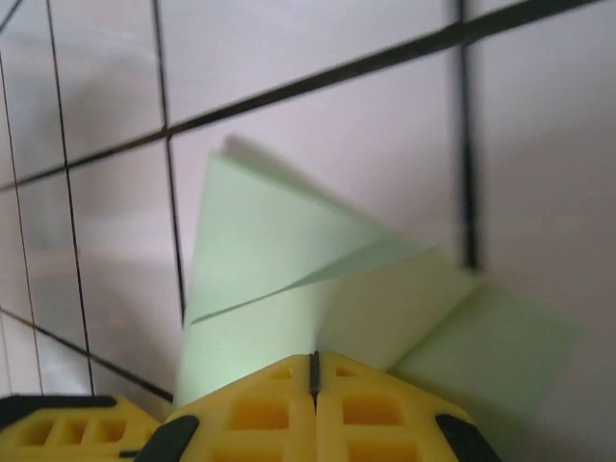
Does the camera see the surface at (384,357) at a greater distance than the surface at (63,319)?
nope
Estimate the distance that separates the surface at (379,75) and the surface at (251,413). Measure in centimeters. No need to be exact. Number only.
7
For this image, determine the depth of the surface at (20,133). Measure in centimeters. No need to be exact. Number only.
24
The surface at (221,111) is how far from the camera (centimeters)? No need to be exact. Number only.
11
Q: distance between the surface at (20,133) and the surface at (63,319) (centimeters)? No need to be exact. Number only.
12
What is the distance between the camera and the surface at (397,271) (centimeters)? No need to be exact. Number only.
8
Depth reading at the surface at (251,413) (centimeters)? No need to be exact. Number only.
7
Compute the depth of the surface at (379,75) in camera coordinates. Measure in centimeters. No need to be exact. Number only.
8
